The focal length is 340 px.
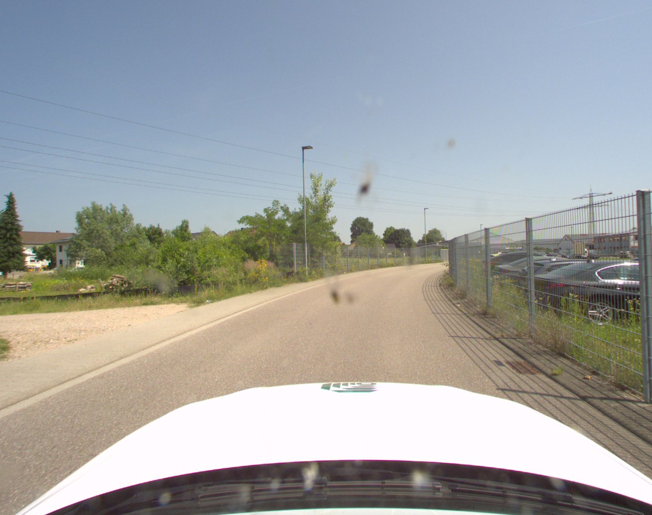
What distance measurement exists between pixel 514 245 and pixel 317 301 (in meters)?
6.47

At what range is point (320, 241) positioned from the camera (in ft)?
66.5

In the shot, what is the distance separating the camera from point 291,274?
58.6 ft

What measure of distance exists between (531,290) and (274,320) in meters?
5.36

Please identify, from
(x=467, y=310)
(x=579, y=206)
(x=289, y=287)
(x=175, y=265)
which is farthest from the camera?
(x=289, y=287)

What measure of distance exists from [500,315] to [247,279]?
10.1 metres

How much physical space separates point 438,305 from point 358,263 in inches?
753

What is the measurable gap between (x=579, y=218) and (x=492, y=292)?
3.81 meters

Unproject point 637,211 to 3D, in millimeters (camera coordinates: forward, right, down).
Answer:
(3199, 3099, -455)

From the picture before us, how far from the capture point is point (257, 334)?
6695 millimetres

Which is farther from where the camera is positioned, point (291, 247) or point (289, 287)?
point (291, 247)

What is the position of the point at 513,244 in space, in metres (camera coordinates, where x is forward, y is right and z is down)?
(6.36, 3.63, -0.25)

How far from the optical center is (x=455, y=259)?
13.0m

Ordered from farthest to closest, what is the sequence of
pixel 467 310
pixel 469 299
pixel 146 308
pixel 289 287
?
pixel 289 287
pixel 146 308
pixel 469 299
pixel 467 310

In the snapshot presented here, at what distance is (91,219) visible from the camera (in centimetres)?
3977

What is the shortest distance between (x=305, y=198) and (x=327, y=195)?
1.60m

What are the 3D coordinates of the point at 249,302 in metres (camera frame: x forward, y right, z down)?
(11.03, -2.41, 1.41)

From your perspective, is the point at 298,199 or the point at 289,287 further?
the point at 298,199

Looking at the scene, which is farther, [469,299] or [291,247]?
[291,247]

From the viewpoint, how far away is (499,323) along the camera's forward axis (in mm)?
6715

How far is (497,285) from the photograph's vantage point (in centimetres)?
752

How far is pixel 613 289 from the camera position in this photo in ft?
11.9

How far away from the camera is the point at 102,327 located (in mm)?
7326
